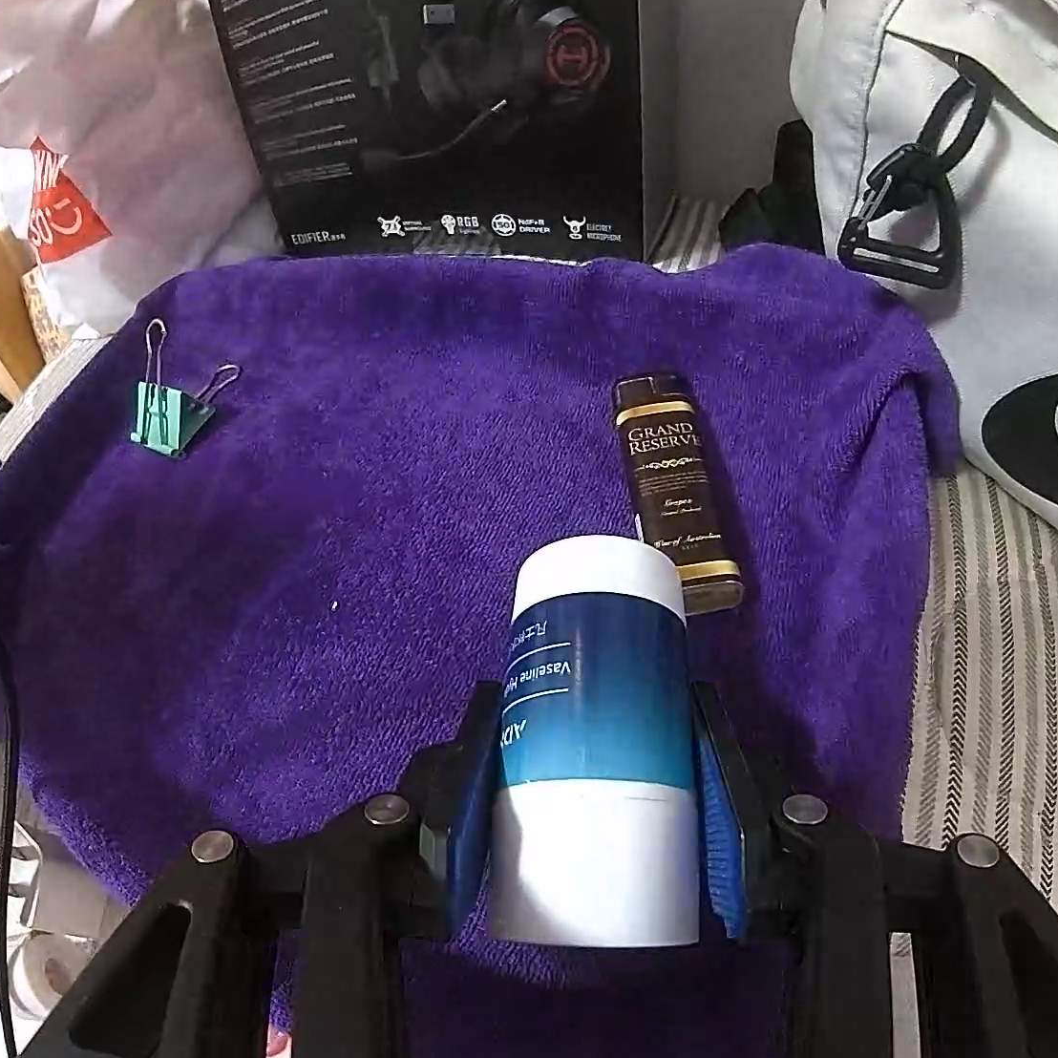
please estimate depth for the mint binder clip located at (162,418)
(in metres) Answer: about 0.184m
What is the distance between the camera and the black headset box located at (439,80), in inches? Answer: about 7.1in
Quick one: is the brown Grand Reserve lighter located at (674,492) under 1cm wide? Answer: no
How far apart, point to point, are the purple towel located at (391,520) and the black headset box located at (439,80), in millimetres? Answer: about 188mm
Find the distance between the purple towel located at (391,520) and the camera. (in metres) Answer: about 0.163m
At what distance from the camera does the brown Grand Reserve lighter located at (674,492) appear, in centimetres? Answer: about 15.0cm
